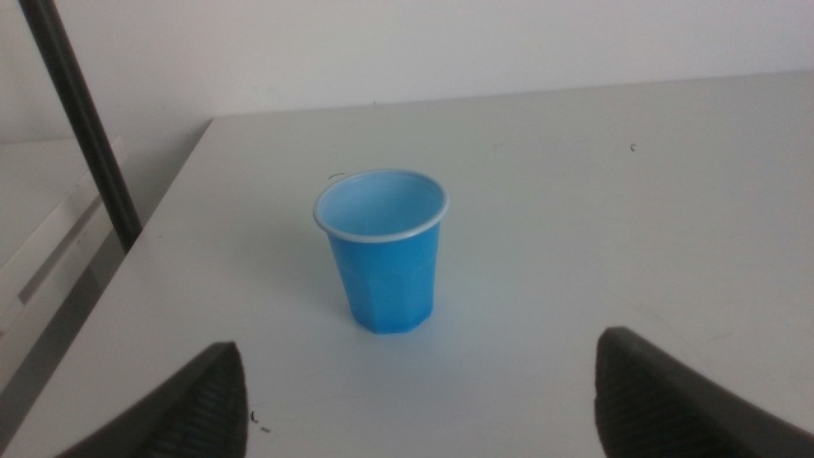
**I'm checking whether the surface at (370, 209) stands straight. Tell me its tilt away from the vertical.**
4 degrees

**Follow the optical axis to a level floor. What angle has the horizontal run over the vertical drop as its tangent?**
56 degrees

